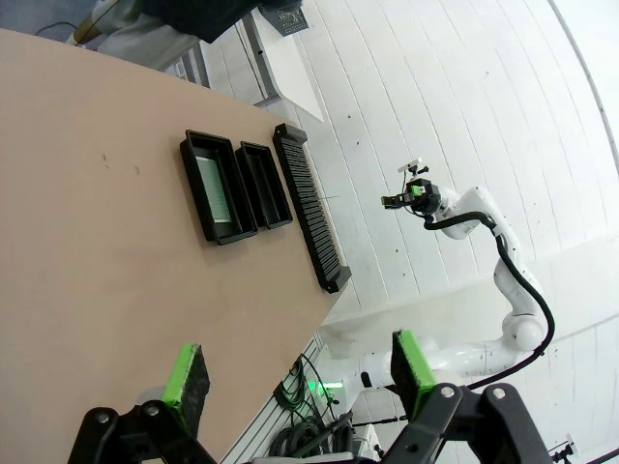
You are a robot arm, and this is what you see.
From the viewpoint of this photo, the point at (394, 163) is 1.97m away.
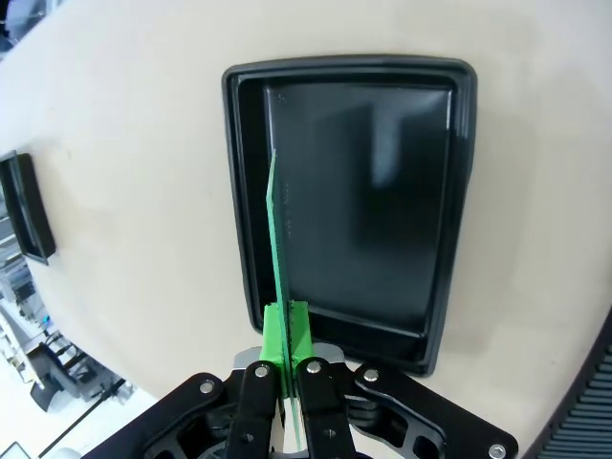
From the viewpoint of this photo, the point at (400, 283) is 0.22m away.
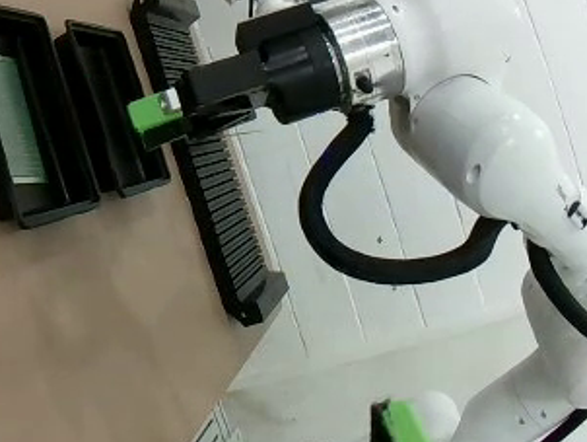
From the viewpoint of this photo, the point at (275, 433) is 2.24m away.
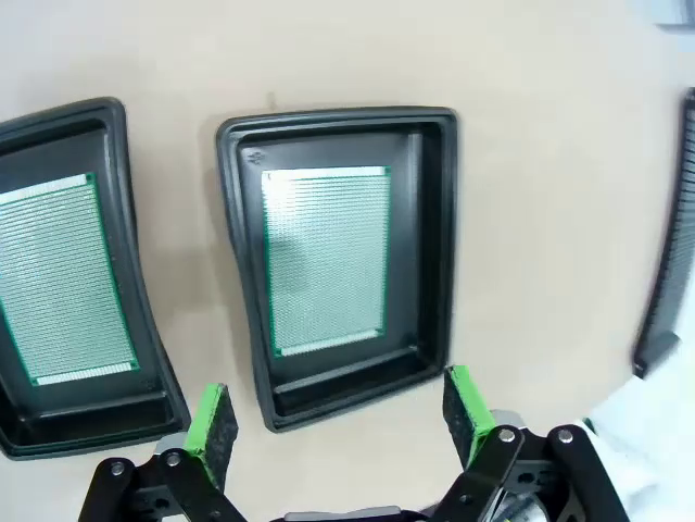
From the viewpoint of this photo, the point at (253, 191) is 0.21m away.
